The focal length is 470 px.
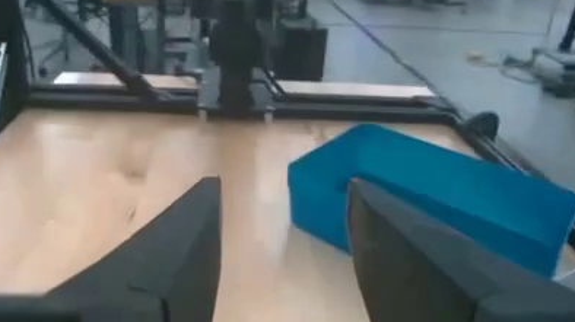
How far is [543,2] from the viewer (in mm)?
4731

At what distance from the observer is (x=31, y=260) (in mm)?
436

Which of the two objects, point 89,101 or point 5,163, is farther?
point 89,101

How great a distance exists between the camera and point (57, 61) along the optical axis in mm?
2736

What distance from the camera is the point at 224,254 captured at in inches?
18.87

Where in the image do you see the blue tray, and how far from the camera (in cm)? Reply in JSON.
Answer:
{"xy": [432, 195], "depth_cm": 61.1}

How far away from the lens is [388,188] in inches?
24.42

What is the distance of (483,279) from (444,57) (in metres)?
4.526

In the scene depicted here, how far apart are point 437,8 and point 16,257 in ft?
17.136

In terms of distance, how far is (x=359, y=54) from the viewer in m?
3.989

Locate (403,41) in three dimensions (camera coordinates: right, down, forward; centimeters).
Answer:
(109.9, -115.3, 459.1)

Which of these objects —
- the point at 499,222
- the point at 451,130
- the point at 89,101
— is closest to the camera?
the point at 499,222

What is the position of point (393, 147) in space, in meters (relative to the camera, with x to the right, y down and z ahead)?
(0.133, -0.018, 0.619)

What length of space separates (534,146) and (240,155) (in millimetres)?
2630

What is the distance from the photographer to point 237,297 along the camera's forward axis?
0.430 m

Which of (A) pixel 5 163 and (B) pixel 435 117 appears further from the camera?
(B) pixel 435 117

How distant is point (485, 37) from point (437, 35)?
1.417ft

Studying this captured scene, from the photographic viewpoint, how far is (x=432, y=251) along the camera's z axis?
74mm
